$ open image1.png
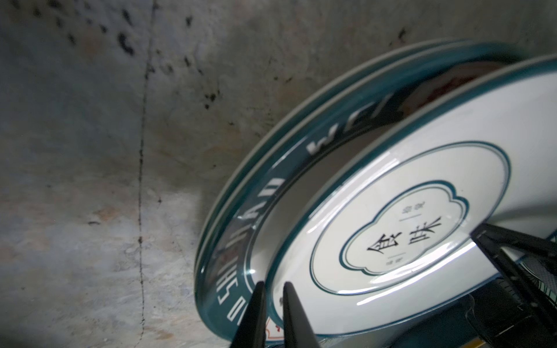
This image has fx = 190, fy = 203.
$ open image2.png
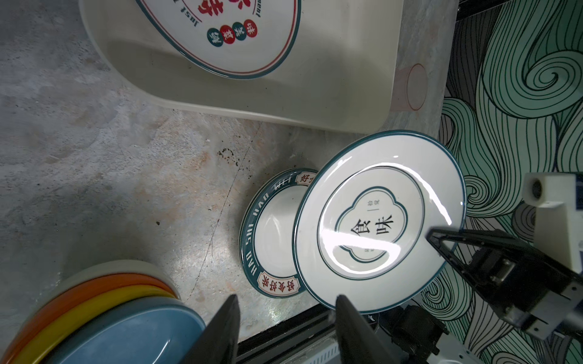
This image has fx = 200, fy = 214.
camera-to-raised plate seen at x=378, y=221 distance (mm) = 230
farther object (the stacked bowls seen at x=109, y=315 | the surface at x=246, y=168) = surface at x=246, y=168
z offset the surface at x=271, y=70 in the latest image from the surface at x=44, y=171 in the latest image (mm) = 74
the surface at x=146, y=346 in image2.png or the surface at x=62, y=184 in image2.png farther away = surface at x=62, y=184 in image2.png
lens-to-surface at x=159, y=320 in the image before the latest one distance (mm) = 137
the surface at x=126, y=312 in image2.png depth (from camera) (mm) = 143
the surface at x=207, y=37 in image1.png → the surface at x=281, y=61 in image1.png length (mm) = 25
